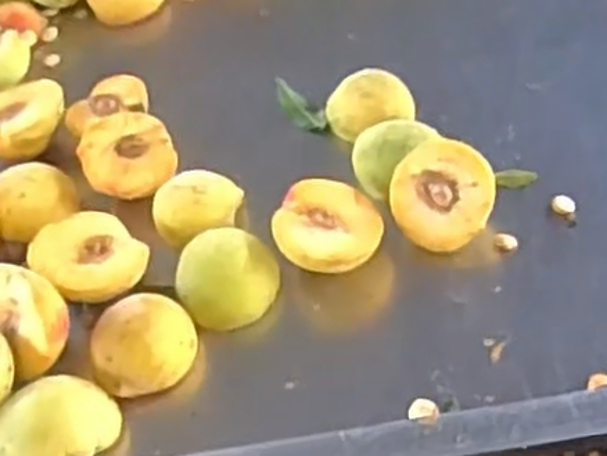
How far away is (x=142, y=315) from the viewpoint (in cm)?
51.3

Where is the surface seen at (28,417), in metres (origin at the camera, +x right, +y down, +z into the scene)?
(-0.138, 0.097, 0.486)

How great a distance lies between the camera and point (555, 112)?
597 millimetres

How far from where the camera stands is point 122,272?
556mm

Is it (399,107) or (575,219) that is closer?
(575,219)

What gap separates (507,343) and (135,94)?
1.040 feet

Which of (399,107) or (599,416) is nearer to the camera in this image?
(599,416)

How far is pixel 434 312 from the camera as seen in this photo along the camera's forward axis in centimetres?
52.2

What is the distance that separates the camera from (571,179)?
558 mm

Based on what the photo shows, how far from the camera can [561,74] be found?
0.62 metres

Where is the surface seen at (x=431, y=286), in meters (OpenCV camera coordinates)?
(0.075, 0.034, 0.535)

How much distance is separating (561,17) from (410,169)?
0.732 ft

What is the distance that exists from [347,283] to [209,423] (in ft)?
0.38

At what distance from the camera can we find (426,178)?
0.53 metres

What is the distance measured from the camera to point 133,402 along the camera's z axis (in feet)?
1.69

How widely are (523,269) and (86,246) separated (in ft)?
0.84

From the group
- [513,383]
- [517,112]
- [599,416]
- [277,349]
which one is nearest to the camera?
[599,416]

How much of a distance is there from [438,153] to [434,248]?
5.6 cm

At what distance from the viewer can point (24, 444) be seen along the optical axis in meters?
0.48

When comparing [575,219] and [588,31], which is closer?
[575,219]

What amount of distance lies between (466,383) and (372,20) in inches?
13.29

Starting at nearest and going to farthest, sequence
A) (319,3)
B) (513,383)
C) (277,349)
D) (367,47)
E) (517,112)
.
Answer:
(513,383) < (277,349) < (517,112) < (367,47) < (319,3)

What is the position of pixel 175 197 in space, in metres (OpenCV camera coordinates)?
(-0.077, -0.018, 0.584)
